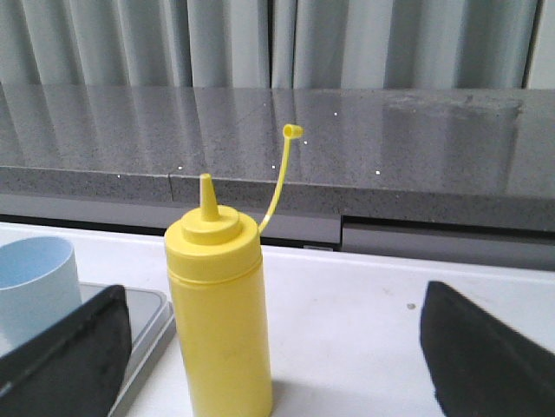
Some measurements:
[request] How far does pixel [86, 22] lie from the point of view of this shot?
[1] 116.8 cm [2] 222.6 cm
[reply] 1
[request] How far does pixel [291, 361] lie from the point of view of this shot?
[1] 38.5 cm [2] 21.5 cm
[reply] 1
[request] How far does pixel [157, 50] lie from the point of view of this shot?
[1] 55.0 cm [2] 12.1 cm [3] 25.8 cm [4] 117.5 cm
[reply] 4
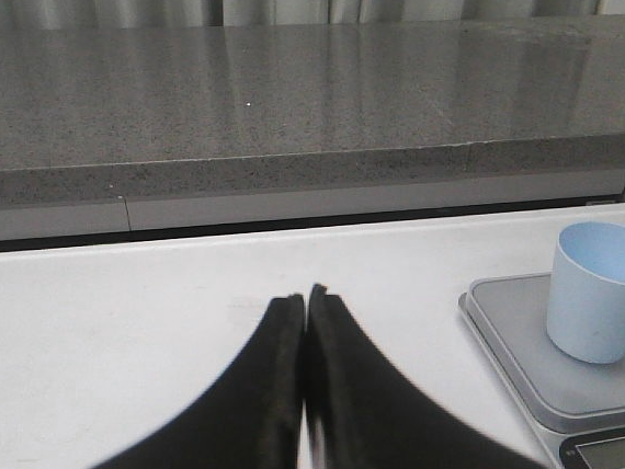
[request] How far does pixel [421, 206] lie from the point of view of this shot?
[1] 42.0 cm [2] 63.0 cm
[reply] 2
[request] How far does pixel [35, 125] lie from the point of view of this shot?
[1] 39.9 cm [2] 95.2 cm [3] 61.6 cm [4] 25.8 cm
[reply] 3
[request] How far does pixel [400, 125] lie from the point of view of this shot?
[1] 132.9 cm [2] 62.4 cm
[reply] 2
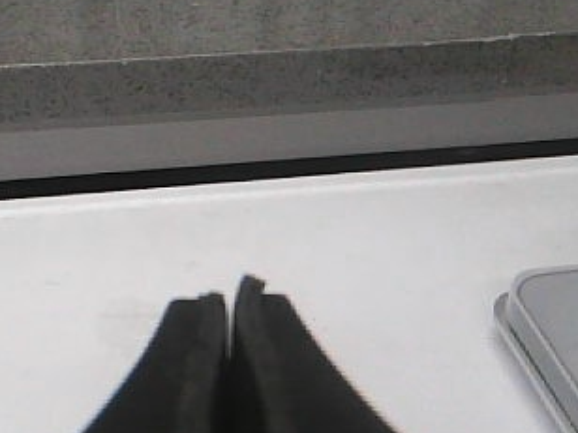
[request] How far does pixel [211, 358] lie from the point of view of this shot?
[1] 2.3 cm [2] 22.7 cm [3] 4.9 cm [4] 10.5 cm
[reply] 4
[request] How far does pixel [413, 304] lie from the point of view of this shot?
[1] 51.8 cm [2] 31.2 cm
[reply] 1
[request] How far does pixel [151, 81] lie from the point of view of this shot?
[1] 117.2 cm [2] 248.6 cm [3] 55.3 cm [4] 26.1 cm
[reply] 3
